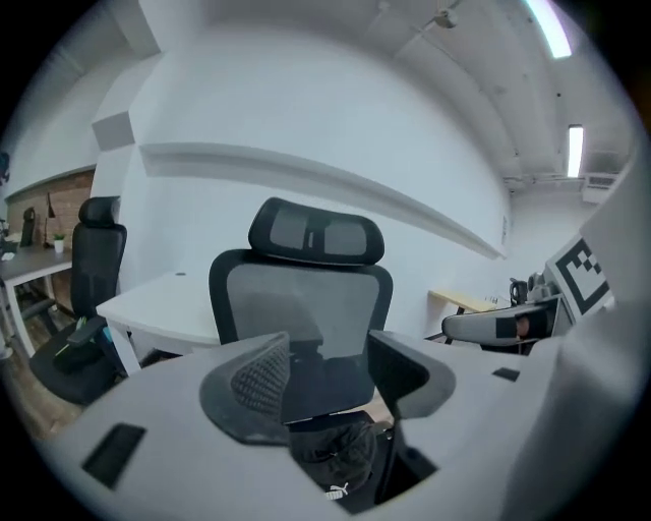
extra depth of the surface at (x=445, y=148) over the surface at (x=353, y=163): 9.3 inches
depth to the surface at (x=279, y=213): 13.2 inches
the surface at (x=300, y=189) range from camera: 31.9 inches
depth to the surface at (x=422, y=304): 53.7 inches
